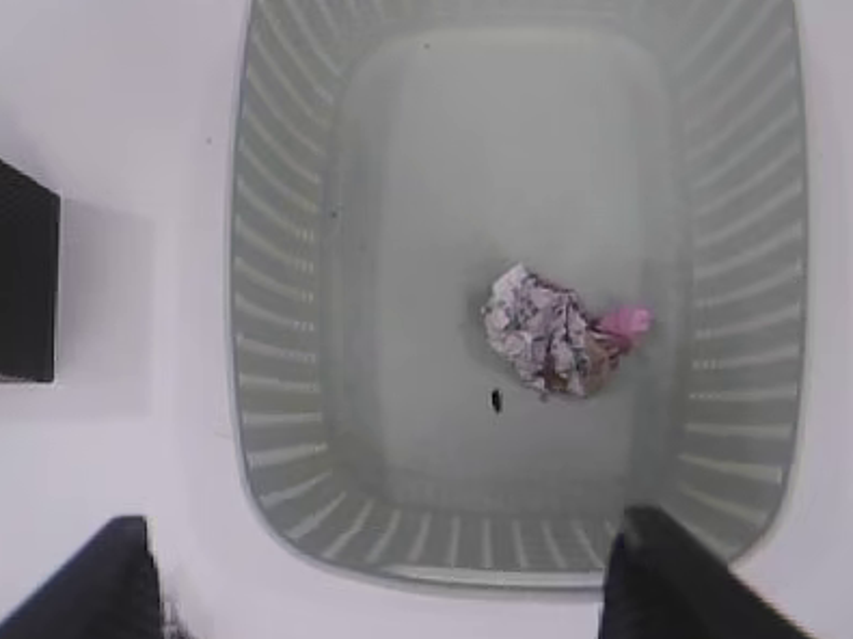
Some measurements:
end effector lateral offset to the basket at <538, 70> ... right by 6 centimetres
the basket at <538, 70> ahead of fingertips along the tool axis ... 29 centimetres
